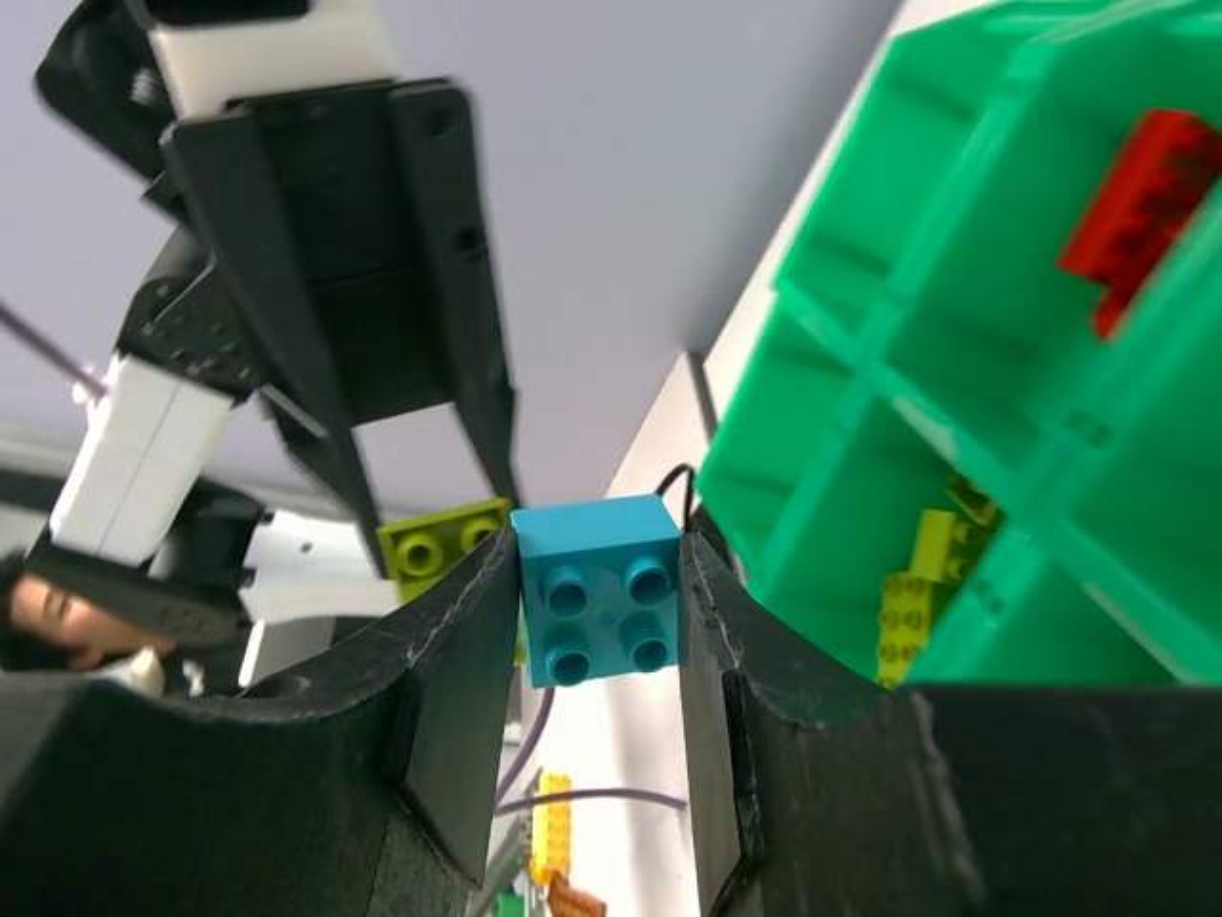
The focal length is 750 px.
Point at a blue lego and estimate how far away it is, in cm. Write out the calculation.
Position in the image: (600, 562)
Endpoints: (592, 503), (612, 676)
Apparent size = sqrt((612 - 592)^2 + (676 - 503)^2) = 174 px
Real size: about 3.5 cm
Depth = focal length * real size / apparent size = 750 * 3.5 / 174 = 15.1 cm
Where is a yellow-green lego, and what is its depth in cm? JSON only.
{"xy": [422, 549], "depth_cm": 18.5}
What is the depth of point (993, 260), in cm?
30.9
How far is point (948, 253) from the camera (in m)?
0.30
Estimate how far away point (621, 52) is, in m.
0.58
